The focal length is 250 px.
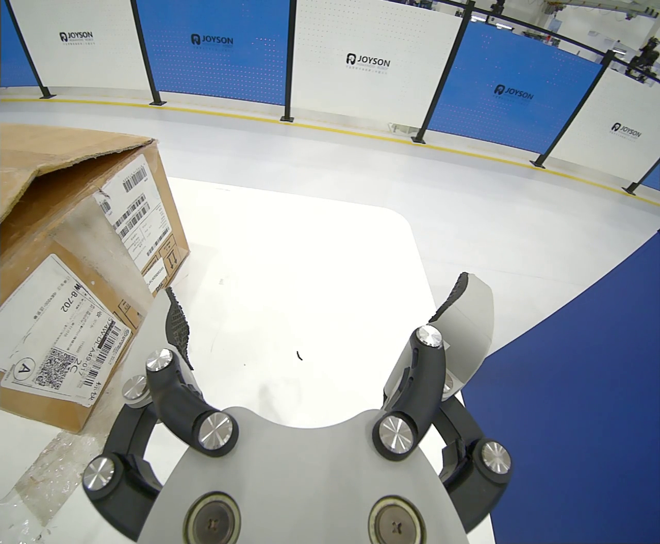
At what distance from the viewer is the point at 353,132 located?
2.575 meters

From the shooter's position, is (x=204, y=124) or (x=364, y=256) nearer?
(x=364, y=256)

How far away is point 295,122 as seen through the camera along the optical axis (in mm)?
2600

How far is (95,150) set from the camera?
0.204 m

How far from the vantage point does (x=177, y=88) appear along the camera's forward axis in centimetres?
255.6

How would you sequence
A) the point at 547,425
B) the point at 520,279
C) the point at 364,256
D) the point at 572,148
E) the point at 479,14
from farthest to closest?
the point at 572,148, the point at 479,14, the point at 520,279, the point at 547,425, the point at 364,256

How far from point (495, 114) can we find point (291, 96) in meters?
2.081

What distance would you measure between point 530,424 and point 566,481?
0.433 ft

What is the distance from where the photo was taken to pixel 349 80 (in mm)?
2329

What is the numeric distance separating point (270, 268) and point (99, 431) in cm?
24.1

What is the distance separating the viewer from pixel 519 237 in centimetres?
168.6

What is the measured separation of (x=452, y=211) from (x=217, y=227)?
1875 millimetres

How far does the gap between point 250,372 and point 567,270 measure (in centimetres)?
216.3

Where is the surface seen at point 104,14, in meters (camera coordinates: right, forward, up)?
(-1.852, 2.099, 2.380)

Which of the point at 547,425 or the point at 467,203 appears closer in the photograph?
the point at 547,425

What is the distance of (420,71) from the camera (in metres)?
2.208

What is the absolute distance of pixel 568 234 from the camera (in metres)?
1.786

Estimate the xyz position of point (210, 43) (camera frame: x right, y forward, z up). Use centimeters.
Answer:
(-90.5, 224.2, 212.0)

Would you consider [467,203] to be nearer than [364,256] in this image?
No

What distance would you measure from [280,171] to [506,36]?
2343 mm

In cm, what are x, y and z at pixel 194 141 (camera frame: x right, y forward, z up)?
(-96.0, 210.6, 108.3)

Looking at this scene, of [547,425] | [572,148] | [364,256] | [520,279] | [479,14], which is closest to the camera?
[364,256]

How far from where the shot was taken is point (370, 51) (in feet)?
7.041
